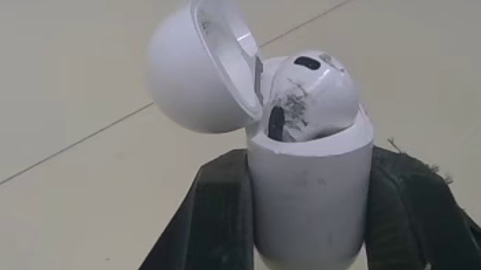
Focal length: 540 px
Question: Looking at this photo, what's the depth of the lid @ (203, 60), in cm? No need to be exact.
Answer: ~7 cm.

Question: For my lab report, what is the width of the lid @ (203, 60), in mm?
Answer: ~17 mm.

